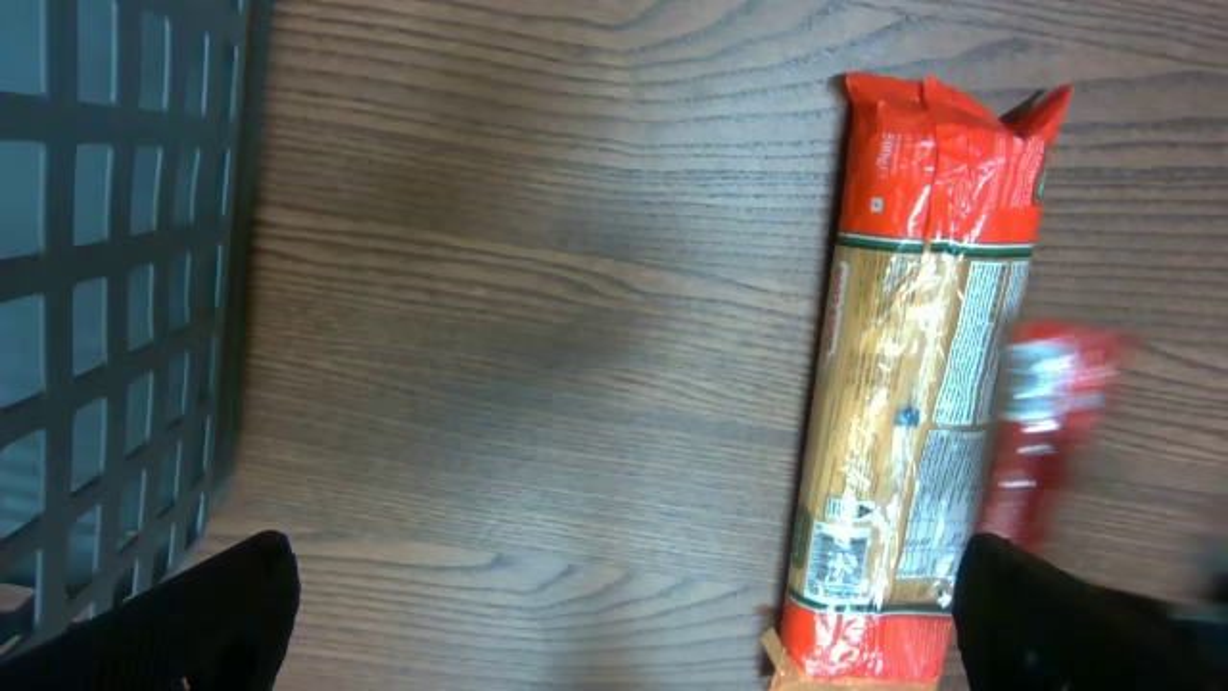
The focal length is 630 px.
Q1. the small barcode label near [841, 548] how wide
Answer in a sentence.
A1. The width of the small barcode label near [841, 548] is 2.7 cm.

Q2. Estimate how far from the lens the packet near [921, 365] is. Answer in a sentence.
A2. The packet near [921, 365] sits 27.0 cm from the camera.

